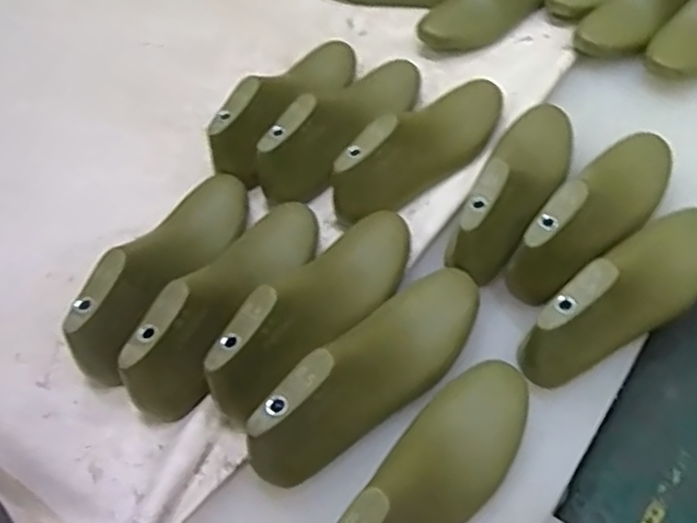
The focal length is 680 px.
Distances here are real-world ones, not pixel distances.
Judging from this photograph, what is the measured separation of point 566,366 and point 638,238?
15.3 cm

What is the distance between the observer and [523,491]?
1.727 feet

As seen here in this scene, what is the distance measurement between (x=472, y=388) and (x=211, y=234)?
0.341 m

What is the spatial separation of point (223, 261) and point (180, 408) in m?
0.137

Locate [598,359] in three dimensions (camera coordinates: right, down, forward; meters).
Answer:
(0.223, 0.088, 0.589)

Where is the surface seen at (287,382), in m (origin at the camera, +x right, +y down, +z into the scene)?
(-0.047, 0.095, 0.528)

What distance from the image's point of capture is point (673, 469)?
57.9 cm

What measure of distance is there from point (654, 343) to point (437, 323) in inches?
8.90

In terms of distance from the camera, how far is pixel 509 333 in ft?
2.122

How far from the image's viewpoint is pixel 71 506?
56.4cm

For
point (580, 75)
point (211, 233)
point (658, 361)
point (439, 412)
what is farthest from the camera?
point (580, 75)

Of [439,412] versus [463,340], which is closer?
[439,412]

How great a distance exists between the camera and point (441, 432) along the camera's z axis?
1.659ft

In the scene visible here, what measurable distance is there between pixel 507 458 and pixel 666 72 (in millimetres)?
548

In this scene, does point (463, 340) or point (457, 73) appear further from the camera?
point (457, 73)

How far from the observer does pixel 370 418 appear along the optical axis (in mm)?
568

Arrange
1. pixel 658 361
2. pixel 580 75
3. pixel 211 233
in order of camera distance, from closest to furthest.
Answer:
pixel 658 361
pixel 211 233
pixel 580 75

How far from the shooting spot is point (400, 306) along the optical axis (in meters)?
0.607

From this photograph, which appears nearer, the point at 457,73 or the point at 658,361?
the point at 658,361

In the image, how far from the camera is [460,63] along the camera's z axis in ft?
2.982

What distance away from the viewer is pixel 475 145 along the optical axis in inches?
29.92

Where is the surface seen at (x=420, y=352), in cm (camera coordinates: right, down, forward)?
(6.3, 7.9, 58.6)

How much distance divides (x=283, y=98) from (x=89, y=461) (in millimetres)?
433
